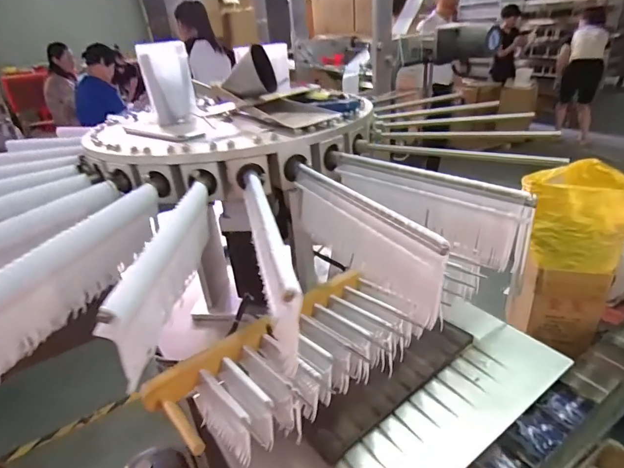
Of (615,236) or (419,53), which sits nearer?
(419,53)

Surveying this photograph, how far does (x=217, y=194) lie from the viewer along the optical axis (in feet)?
1.417

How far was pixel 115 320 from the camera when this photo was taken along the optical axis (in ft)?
0.770

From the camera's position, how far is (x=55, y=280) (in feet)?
0.998

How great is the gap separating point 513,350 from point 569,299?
1.181 m

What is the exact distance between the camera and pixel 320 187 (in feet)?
1.296

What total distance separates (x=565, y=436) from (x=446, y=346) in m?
0.904

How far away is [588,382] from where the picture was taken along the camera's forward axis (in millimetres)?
1328

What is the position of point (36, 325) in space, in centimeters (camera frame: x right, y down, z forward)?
(-21.2, 7.0, 29.9)

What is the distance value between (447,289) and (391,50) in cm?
61.8

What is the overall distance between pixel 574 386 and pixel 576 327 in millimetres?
343

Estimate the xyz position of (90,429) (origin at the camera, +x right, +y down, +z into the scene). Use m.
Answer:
(-0.939, 0.828, 1.639)

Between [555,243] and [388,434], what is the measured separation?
4.343ft

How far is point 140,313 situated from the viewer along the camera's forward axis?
0.855 feet

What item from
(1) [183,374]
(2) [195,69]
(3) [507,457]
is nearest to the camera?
(1) [183,374]

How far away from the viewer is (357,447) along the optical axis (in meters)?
0.483

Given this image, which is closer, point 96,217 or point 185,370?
point 96,217

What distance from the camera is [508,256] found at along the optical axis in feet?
1.145

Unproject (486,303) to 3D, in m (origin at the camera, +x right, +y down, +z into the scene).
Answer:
(0.951, 0.381, 2.146)

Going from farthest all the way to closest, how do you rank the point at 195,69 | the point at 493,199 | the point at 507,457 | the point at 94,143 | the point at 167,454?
the point at 195,69, the point at 167,454, the point at 507,457, the point at 94,143, the point at 493,199

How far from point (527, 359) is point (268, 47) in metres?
0.616

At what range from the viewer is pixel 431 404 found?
530mm

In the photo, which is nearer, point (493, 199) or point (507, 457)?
point (493, 199)
